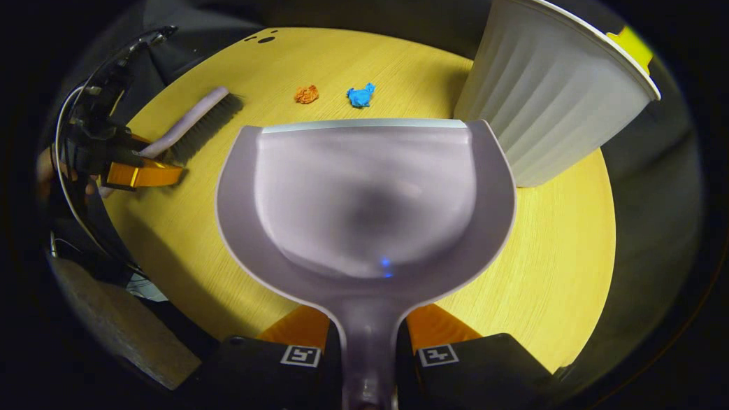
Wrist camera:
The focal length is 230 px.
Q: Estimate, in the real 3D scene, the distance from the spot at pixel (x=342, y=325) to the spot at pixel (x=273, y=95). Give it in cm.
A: 37.3 cm
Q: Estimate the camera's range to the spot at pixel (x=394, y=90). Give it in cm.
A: 32.1 cm
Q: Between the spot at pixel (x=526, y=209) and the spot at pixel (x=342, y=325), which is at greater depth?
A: the spot at pixel (x=526, y=209)
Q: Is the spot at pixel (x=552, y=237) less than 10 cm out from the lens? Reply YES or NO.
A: NO
